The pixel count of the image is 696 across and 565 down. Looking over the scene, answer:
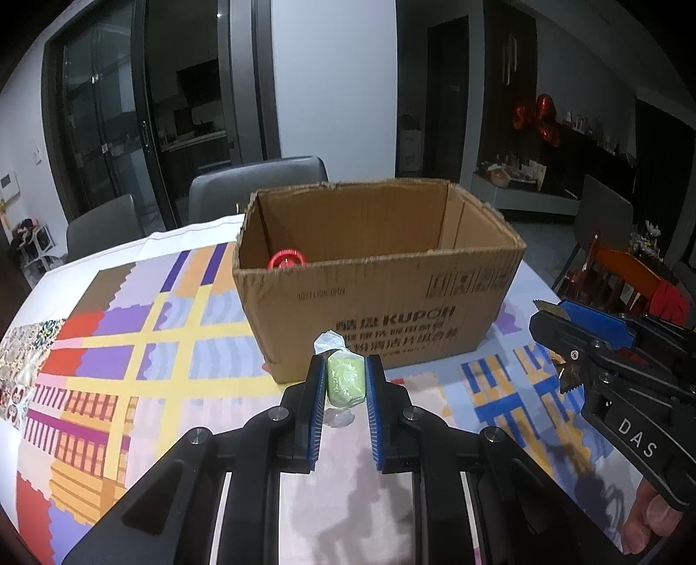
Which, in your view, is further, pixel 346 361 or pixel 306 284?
pixel 306 284

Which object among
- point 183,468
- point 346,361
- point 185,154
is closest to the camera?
point 183,468

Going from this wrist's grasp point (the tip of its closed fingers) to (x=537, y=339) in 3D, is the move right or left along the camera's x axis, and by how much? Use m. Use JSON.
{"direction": "right", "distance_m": 0.107}

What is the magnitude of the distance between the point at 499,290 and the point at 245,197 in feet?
1.987

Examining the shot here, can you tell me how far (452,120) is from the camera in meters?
2.290

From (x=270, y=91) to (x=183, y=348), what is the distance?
1.212 m

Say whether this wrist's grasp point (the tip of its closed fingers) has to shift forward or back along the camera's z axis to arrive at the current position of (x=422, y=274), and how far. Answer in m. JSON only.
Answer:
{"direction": "forward", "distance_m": 0.052}

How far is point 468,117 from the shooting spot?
1955mm

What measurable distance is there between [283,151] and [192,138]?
2.366 metres

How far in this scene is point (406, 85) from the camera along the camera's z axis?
2606mm

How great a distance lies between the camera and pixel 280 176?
607 mm

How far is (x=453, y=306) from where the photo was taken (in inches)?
8.40

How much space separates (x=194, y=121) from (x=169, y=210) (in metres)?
2.362

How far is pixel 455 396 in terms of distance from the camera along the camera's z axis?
24.5cm

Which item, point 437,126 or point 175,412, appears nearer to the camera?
point 175,412

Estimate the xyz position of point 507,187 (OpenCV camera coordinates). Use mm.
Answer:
(1387, -920, 1836)

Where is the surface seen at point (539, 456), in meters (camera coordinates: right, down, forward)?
(0.195, 0.161, 0.178)

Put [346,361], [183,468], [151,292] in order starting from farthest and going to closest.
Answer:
[151,292] → [346,361] → [183,468]

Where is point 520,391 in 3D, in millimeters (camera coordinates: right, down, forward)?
(196, 107, 238)

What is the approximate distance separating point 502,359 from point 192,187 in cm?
74.9

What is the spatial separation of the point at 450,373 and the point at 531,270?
294 millimetres

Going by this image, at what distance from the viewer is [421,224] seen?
1.049 ft

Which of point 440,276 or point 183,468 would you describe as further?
point 440,276

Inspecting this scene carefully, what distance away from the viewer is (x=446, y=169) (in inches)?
106.42

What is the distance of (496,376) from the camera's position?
25.7 cm

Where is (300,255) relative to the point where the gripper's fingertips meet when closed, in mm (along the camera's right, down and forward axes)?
(-31, -63, 55)

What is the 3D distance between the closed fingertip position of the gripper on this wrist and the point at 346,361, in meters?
0.012
